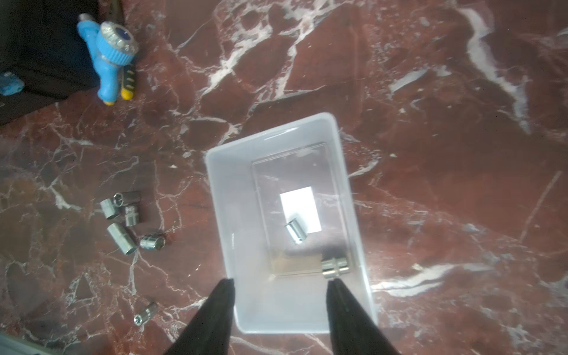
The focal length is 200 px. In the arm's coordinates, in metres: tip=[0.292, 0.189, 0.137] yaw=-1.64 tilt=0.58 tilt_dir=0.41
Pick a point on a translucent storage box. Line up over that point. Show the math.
Translucent storage box: pixel (279, 173)
Going straight down, the gripper lands at: (313, 230)
Offset right in the image ≈ -0.039 m
Offset up in the image ≈ 0.057 m
Image right, in the arm's axes = (cos(yaw), sin(yaw)) = (cos(-1.64), sin(-1.64)) = (-0.069, -0.998)
Image up, in the arm's axes = (-sin(yaw), cos(yaw)) = (0.998, -0.069)
Move = offset right × image right + offset up × image up = -0.039 × (-0.069, -0.998) + 0.057 × (0.998, -0.069) = (0.060, 0.035) m
Goal = tip + move = (0.292, 0.189) + (0.060, 0.035) = (0.352, 0.224) m
Distance to move = √(0.060² + 0.035²) = 0.069 m
Lined up to begin with (within 0.02 m)? 0.069 ≥ 0.02, so no
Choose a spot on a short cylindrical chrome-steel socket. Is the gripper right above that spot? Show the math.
Short cylindrical chrome-steel socket: pixel (117, 231)
Going straight down, the gripper lands at: (313, 230)
Offset right in the image ≈ -0.278 m
Offset up in the image ≈ -0.019 m
Image right, in the arm's axes = (cos(yaw), sin(yaw)) = (cos(-1.64), sin(-1.64)) = (-0.069, -0.998)
Image up, in the arm's axes = (-sin(yaw), cos(yaw)) = (0.998, -0.069)
Move = offset right × image right + offset up × image up = -0.278 × (-0.069, -0.998) + (-0.019) × (0.998, -0.069) = (0.000, 0.279) m
Goal = tip + move = (0.292, 0.189) + (0.000, 0.279) = (0.292, 0.468) m
Distance to move = √(0.000² + 0.279²) = 0.279 m
Lined up (within 0.02 m)? 0.279 ≥ 0.02, so no
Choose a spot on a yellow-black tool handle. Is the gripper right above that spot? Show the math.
Yellow-black tool handle: pixel (129, 74)
Going straight down, the gripper lands at: (313, 230)
Offset right in the image ≈ -0.251 m
Offset up in the image ≈ 0.185 m
Image right, in the arm's axes = (cos(yaw), sin(yaw)) = (cos(-1.64), sin(-1.64)) = (-0.069, -0.998)
Image up, in the arm's axes = (-sin(yaw), cos(yaw)) = (0.998, -0.069)
Move = offset right × image right + offset up × image up = -0.251 × (-0.069, -0.998) + 0.185 × (0.998, -0.069) = (0.202, 0.238) m
Goal = tip + move = (0.292, 0.189) + (0.202, 0.238) = (0.494, 0.427) m
Distance to move = √(0.202² + 0.238²) = 0.312 m
Lined up (within 0.02 m)? 0.312 ≥ 0.02, so no
